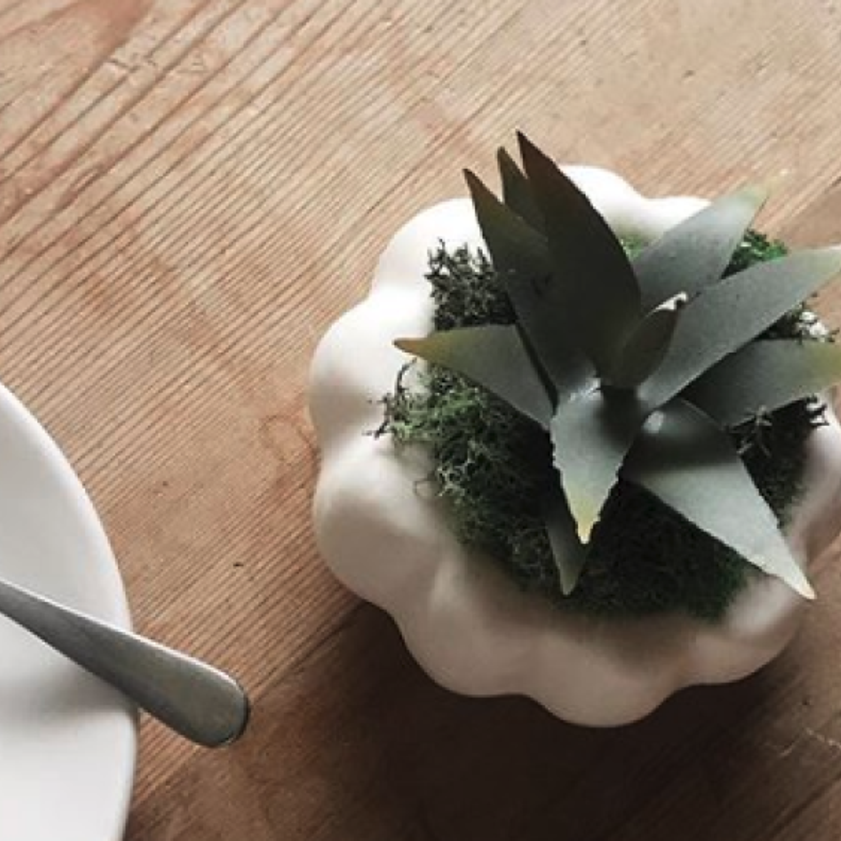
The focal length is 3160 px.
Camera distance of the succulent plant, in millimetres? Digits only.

504

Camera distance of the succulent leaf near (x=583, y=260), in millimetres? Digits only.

512

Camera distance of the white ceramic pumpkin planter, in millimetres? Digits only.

529

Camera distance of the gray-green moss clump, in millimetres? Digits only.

521

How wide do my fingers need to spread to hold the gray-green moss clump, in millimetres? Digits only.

70

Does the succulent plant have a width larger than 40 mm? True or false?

true

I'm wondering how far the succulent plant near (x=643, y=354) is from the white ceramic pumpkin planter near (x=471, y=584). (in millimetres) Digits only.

52

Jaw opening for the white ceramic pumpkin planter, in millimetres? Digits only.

90

